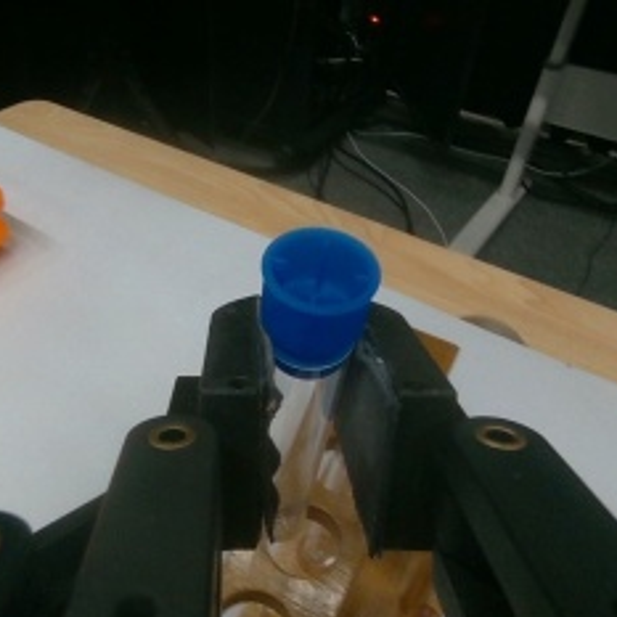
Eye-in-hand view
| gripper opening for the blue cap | 13 mm |
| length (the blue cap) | 19 mm |
